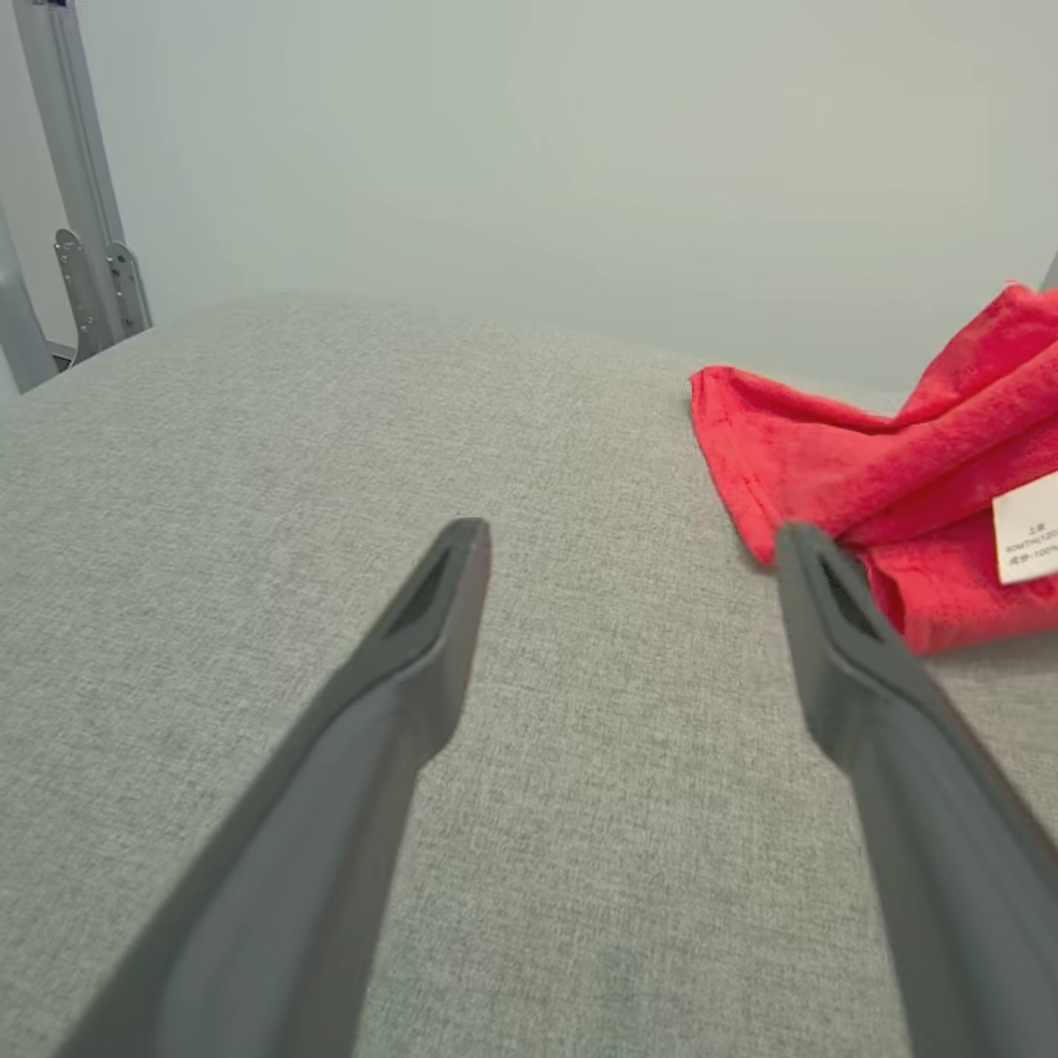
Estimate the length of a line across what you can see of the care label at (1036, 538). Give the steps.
Physical size ≈ 2.9 cm
Edge pixels: (1023, 485), (1046, 575)
Size in the image = √((1046 − 1023)² + (575 − 485)²) = 93 px
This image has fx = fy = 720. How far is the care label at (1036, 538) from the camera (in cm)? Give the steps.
Depth = focal length × physical size ÷ size in the image = 720 × 2.9 ÷ 93 = 22.5 cm
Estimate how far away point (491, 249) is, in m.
0.740
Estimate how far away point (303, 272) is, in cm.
79.1
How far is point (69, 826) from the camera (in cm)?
17.6
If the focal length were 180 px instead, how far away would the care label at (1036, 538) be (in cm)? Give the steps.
Depth = focal length × physical size ÷ size in the image = 180 × 2.9 ÷ 93 = 5.6 cm
